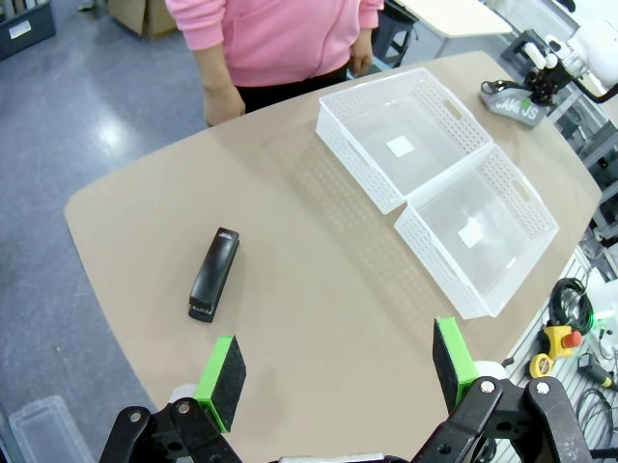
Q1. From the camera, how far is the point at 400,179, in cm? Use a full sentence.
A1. The z-distance from the camera to the point at 400,179 is 59.5 centimeters.

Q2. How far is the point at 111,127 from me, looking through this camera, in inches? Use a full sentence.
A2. Looking through the camera, the point at 111,127 is about 60.2 inches away.

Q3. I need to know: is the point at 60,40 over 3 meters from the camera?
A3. No

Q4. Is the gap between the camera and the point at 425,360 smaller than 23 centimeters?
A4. No

